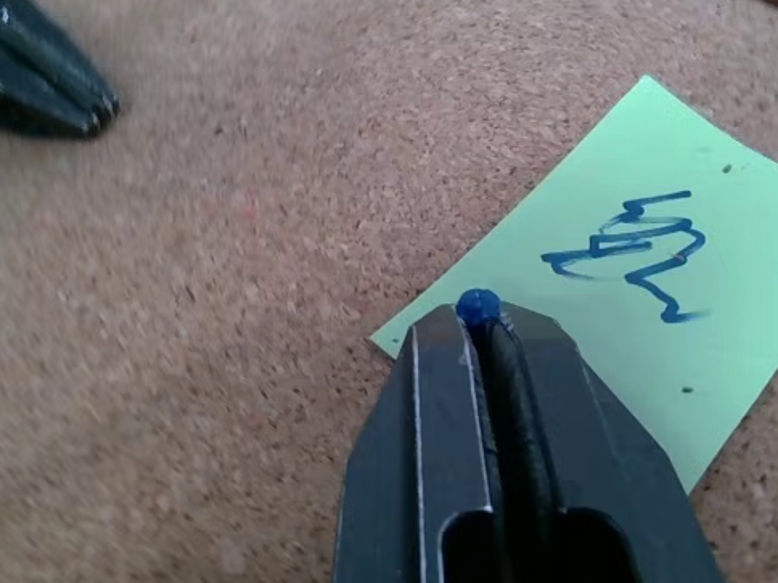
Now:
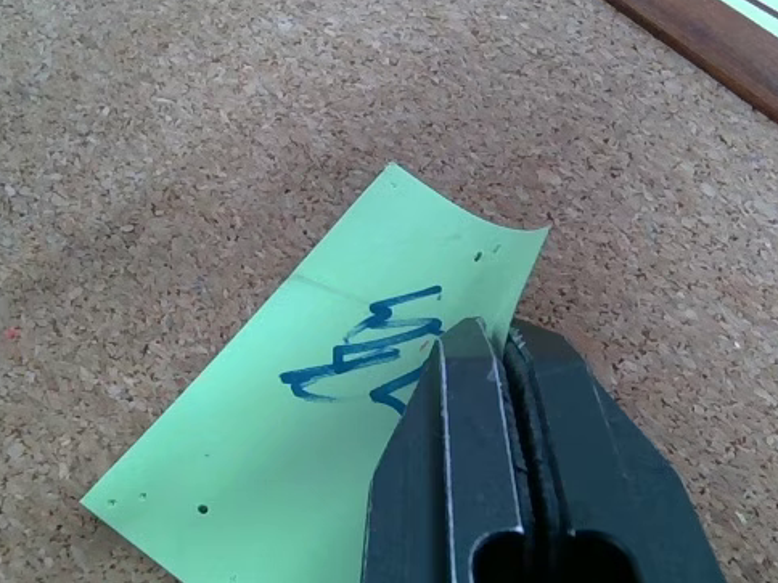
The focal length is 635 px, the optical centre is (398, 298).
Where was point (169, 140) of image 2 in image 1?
[371, 89]
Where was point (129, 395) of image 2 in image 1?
[345, 256]
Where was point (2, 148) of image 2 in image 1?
[238, 95]
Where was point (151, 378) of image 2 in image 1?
[363, 244]
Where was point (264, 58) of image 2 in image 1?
[446, 36]
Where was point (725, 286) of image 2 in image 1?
out of view
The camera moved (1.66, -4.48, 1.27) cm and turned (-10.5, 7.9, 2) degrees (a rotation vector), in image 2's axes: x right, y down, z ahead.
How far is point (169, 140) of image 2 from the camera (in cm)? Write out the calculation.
Match in image 1: (371, 89)
Lens distortion: small
With the camera's turn undone = (371, 89) rotated by (10.5, -7.9, -2) degrees = (266, -52)
Disparity in y = -52 - 140 = -192 px
Pixels from centre = -52 - 298 = -350 px
Depth = (focal length * move down - pixels from centre * move ahead) / disparity = (635 * (-4.48) - (-350) * 1.27) / (-192) = (-2844.8 - (-444.5)) / (-192) = -2400.3 / (-192) = 12.5 cm
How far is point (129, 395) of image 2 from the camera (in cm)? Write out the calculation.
Match in image 1: (345, 256)
Lens distortion: small
With the camera's turn undone = (345, 256) rotated by (10.5, -7.9, -2) degrees = (248, 137)
Disparity in y = 137 - 395 = -258 px
Pixels from centre = 137 - 298 = -161 px
Depth = (focal length * move down - pixels from centre * move ahead) / disparity = (635 * (-4.48) - (-161) * 1.27) / (-258) = (-2844.8 - (-204.47)) / (-258) = -2640.33 / (-258) = 10.2 cm
